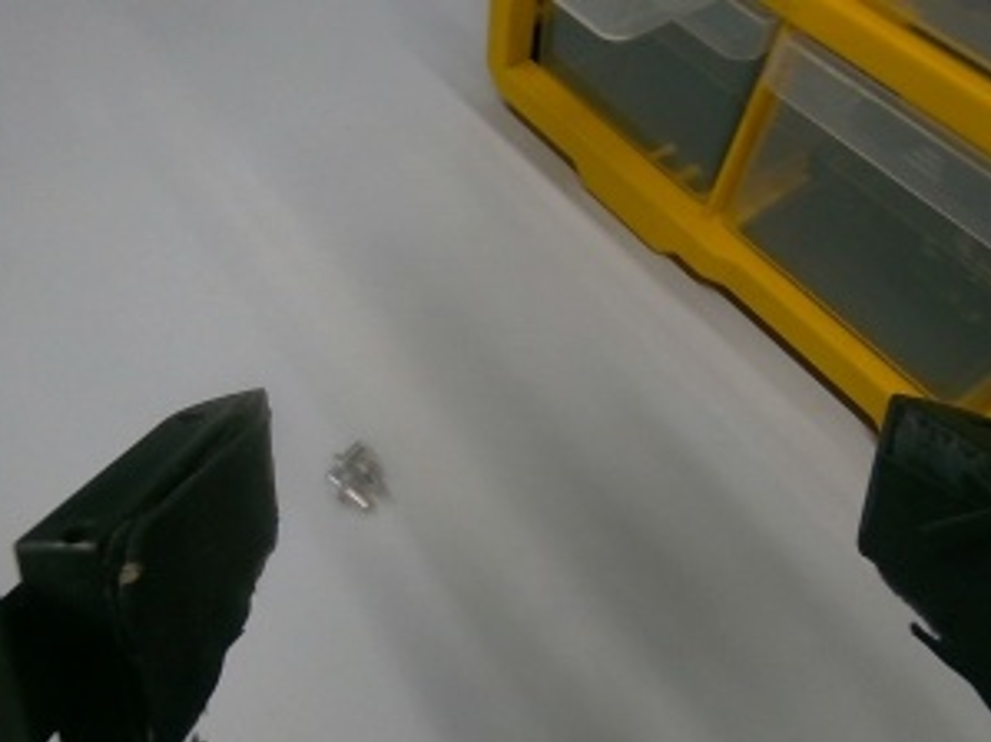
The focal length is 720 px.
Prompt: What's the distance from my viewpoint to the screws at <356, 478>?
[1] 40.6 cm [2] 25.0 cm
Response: 2

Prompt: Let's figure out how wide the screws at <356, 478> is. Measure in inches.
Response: 0.7 in

